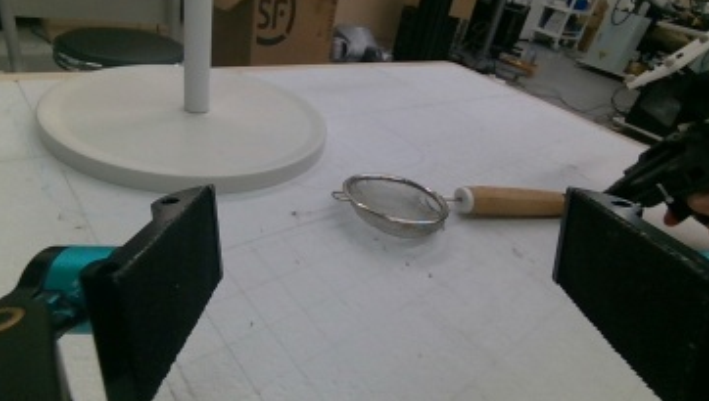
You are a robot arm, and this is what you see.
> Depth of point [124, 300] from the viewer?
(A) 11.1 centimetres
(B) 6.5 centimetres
(B)
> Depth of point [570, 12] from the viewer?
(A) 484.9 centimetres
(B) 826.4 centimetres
(A)
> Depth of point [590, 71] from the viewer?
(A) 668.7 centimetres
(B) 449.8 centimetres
(B)
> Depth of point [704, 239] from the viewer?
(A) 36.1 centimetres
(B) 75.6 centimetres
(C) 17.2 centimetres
(A)
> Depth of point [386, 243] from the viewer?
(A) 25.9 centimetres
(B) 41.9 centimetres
(A)
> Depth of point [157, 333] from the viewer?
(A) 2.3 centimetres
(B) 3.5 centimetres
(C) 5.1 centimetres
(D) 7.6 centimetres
(D)
